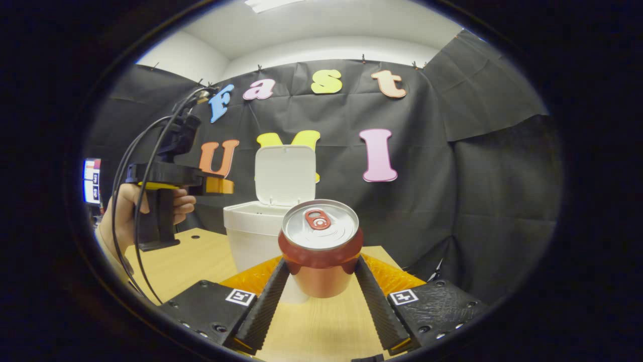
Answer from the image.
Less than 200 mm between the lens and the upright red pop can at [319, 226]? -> Yes.
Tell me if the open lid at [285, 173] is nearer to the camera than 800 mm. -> Yes.
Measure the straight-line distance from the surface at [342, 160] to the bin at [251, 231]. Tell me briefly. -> They're about 584 mm apart.
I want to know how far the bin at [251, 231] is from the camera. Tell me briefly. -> Around 291 mm.
